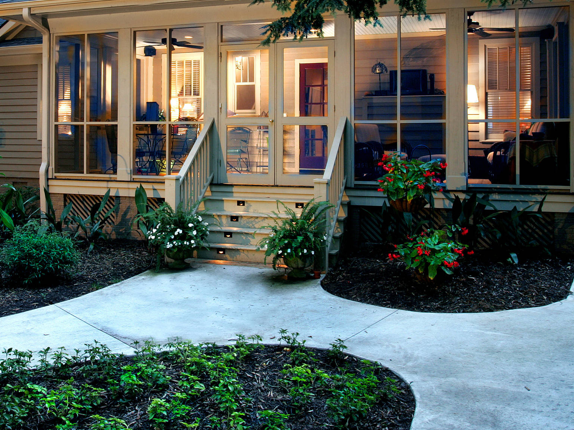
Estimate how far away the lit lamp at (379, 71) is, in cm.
757.4
